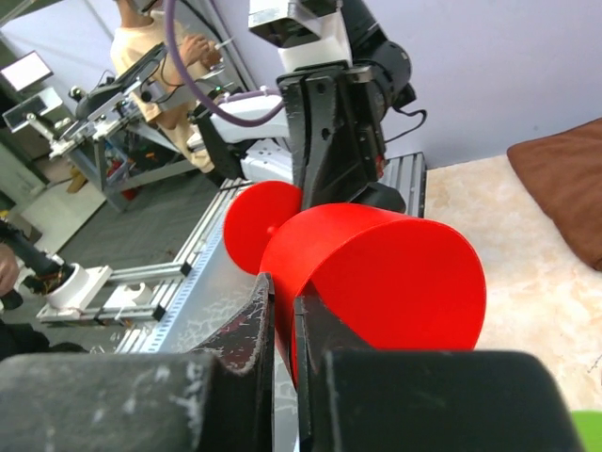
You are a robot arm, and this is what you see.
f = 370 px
**Please report the distance between the lens and pixel (473, 220). Report lengths in cm.**
Roughly 59.1 centimetres from the viewpoint.

**Report the point-to-point distance between pixel (522, 170) and pixel (515, 339). Report lengths in cm.**
~31.0 centimetres

**Need depth of pixel (522, 170) from the camera. Report lengths in cm.**
I'd say 60.7 centimetres.

**What's nearer the camera in this picture, pixel (515, 339) or pixel (324, 185)?**
It looks like pixel (324, 185) is nearer.

